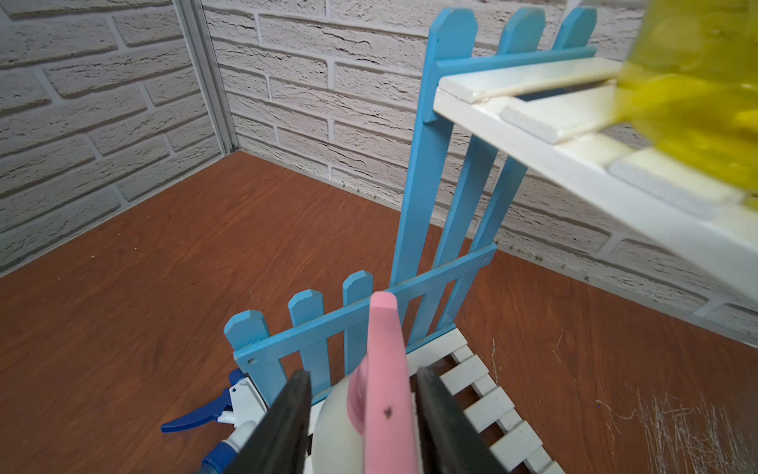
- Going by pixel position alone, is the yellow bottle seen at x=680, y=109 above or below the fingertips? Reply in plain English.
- The yellow bottle seen at x=680, y=109 appears above the fingertips in the picture.
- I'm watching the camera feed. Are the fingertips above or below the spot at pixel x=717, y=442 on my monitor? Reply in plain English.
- The fingertips appear above the spot at pixel x=717, y=442 in the picture.
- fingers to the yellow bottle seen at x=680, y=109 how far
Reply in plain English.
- The yellow bottle seen at x=680, y=109 is 10.9 cm away.
